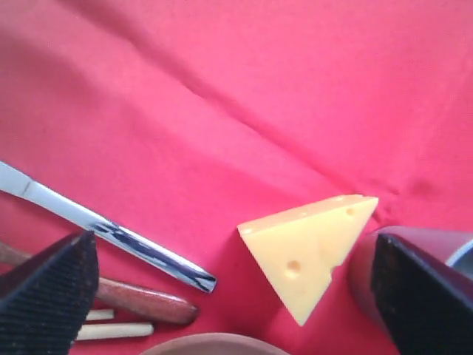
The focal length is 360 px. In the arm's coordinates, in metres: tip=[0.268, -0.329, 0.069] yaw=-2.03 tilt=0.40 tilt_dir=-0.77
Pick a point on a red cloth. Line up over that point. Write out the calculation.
Red cloth: pixel (189, 120)
Where the gripper would land: (218, 222)
Error right in the picture ≈ -0.017 m
Error up in the picture ≈ 0.056 m
Picture right, in the arm's axes = (cos(yaw), sin(yaw)) = (cos(-2.03), sin(-2.03)) = (-0.443, -0.896)
Picture up, in the arm's axes = (-sin(yaw), cos(yaw)) = (0.896, -0.443)
Move = error right · picture right + error up · picture up = -0.017 · (-0.443, -0.896) + 0.056 · (0.896, -0.443) = (0.058, -0.010) m
New position = tip + move = (0.268, -0.329) + (0.058, -0.010) = (0.326, -0.339) m
Distance to move = √(0.058² + (-0.010)²) = 0.059 m
Lined up before the move (within 0.02 m)? 0.059 ≥ 0.02, so no
